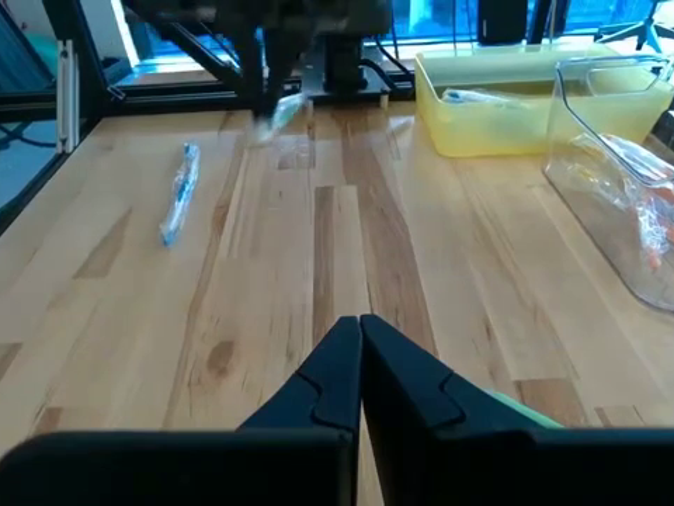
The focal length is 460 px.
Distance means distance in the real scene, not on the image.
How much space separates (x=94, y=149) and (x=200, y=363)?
392mm

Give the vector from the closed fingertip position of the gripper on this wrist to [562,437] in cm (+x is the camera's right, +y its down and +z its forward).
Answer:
(1.0, -0.4, -7.4)

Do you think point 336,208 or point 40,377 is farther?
point 336,208

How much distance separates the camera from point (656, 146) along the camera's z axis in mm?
522

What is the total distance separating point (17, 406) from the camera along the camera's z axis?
29.1 cm

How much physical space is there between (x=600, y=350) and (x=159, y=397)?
0.299 meters

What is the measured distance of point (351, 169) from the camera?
511mm

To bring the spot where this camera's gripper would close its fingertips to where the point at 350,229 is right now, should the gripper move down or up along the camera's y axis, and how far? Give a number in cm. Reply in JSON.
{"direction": "up", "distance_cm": 4.0}

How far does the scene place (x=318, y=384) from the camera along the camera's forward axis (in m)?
0.069

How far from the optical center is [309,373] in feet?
0.241

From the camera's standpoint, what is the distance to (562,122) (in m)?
0.468

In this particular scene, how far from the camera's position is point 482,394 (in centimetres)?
6.7

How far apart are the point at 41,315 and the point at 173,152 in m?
0.269

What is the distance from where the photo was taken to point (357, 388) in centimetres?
7.0

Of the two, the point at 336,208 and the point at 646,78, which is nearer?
the point at 336,208

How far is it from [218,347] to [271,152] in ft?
0.956

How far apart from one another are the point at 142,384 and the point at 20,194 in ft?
1.077

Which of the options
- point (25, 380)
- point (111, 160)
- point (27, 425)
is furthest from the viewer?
point (111, 160)

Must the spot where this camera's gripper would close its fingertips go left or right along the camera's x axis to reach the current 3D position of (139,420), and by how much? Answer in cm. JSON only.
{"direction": "left", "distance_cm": 13.2}

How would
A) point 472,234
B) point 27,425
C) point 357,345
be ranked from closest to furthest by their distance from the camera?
point 357,345 → point 27,425 → point 472,234

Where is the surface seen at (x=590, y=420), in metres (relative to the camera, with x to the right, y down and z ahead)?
(0.152, 0.101, 0.276)

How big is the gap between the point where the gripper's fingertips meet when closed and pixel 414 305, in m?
0.249

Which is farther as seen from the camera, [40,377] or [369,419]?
[40,377]

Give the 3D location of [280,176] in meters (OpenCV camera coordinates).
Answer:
(-0.063, -0.085, 0.504)

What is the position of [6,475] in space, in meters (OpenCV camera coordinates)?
(-0.026, 0.017, 0.034)

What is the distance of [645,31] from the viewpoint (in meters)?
3.191

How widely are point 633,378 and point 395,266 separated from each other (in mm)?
182
